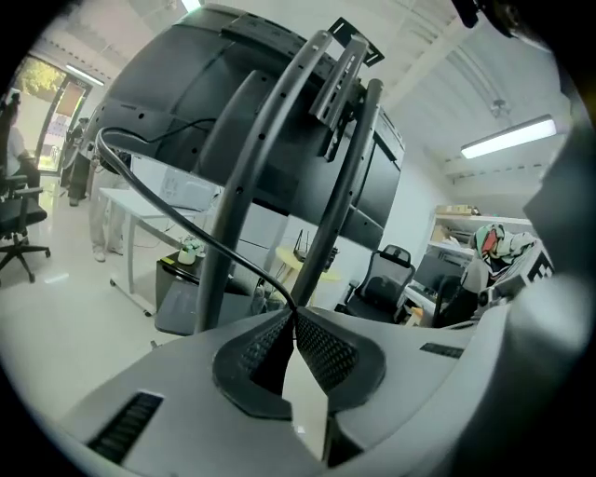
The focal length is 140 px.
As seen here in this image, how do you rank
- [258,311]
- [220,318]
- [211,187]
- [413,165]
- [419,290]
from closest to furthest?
[220,318] → [258,311] → [211,187] → [419,290] → [413,165]

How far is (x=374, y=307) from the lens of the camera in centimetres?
133.2

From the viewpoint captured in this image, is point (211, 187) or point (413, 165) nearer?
point (211, 187)

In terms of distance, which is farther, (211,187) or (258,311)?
(211,187)

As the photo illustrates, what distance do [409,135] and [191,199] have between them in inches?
116.55

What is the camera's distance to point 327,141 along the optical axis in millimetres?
349

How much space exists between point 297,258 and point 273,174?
847 millimetres

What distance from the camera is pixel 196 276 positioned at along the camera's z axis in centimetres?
74.8

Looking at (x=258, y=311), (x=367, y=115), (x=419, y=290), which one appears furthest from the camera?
(x=419, y=290)

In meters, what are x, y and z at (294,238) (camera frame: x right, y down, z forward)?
(-0.010, 0.049, 1.492)

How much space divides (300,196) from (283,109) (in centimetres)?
19.9

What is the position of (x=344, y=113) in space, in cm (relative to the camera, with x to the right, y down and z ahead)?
(13.8, -34.6, 31.7)

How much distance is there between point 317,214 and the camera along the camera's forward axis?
15.41 inches

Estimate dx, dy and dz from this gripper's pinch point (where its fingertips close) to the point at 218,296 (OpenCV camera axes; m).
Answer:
(-0.160, 0.070, 0.135)

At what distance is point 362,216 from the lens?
503 millimetres

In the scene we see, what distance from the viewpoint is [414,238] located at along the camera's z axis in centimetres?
185.6

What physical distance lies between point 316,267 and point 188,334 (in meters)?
0.382

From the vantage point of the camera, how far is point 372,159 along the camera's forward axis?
492 mm

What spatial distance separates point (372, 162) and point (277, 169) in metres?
0.417

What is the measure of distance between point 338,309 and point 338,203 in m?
1.758

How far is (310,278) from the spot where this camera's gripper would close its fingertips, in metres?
0.227

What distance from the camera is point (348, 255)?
1.569 m

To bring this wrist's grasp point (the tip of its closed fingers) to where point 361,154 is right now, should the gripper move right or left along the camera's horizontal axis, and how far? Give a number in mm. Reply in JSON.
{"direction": "right", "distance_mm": 150}

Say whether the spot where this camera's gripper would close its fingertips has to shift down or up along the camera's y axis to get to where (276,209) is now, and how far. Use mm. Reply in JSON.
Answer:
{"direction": "up", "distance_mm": 118}

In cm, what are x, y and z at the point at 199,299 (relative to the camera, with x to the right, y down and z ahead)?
(-18.6, 12.7, 22.9)

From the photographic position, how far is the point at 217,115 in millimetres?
238

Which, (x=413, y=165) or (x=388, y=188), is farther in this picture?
(x=413, y=165)
